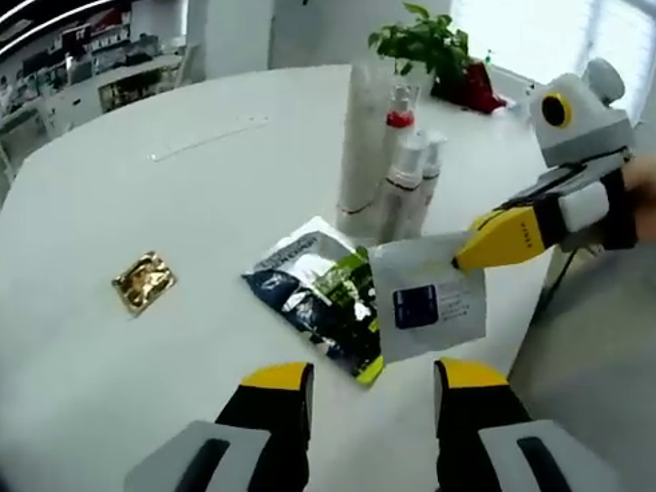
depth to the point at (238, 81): 0.9 metres.
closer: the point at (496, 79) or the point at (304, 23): The point at (496, 79).
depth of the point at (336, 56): 2.6 metres.
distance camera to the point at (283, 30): 2.8 metres.
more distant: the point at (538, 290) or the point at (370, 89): The point at (538, 290).
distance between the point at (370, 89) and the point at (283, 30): 3.7 metres.
